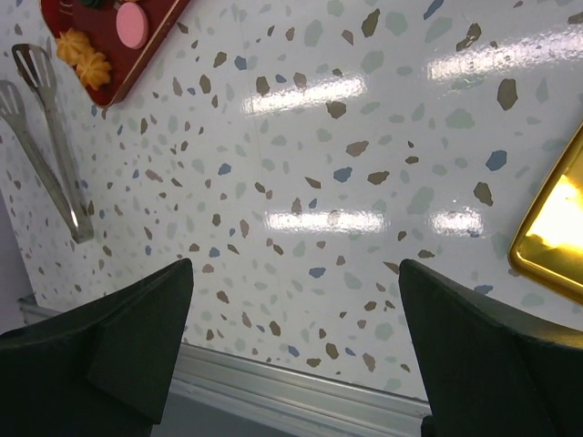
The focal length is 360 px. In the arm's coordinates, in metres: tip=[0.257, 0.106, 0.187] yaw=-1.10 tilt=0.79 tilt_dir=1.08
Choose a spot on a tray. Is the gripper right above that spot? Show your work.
Tray: pixel (96, 22)
Spot straight below the gripper: (404, 199)
Gap right in the image ≈ -0.368 m
Gap up in the image ≈ 0.181 m
Image right, in the arm's axes = (cos(yaw), sin(yaw)) = (cos(-1.10), sin(-1.10)) = (0.454, -0.891)
Image up, in the arm's axes = (-sin(yaw), cos(yaw)) = (0.891, 0.454)
Move = gap right * image right + gap up * image up = -0.368 * (0.454, -0.891) + 0.181 * (0.891, 0.454) = (-0.006, 0.410) m
Target = tip + move = (0.257, 0.106) + (-0.006, 0.410) = (0.251, 0.516) m
Length of the move = sqrt((-0.006)^2 + 0.410^2) = 0.410 m
Lined up (within 0.02 m)? 0.410 >= 0.02, so no
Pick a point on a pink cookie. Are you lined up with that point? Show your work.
Pink cookie: pixel (130, 20)
Spot straight below the gripper: (404, 199)
Gap right in the image ≈ -0.296 m
Gap up in the image ≈ 0.171 m
Image right, in the arm's axes = (cos(yaw), sin(yaw)) = (cos(-1.10), sin(-1.10)) = (0.454, -0.891)
Image up, in the arm's axes = (-sin(yaw), cos(yaw)) = (0.891, 0.454)
Move = gap right * image right + gap up * image up = -0.296 * (0.454, -0.891) + 0.171 * (0.891, 0.454) = (0.018, 0.341) m
Target = tip + move = (0.257, 0.106) + (0.018, 0.341) = (0.275, 0.447) m
Length of the move = sqrt(0.018^2 + 0.341^2) = 0.341 m
Lined up (within 0.02 m)? 0.341 >= 0.02, so no
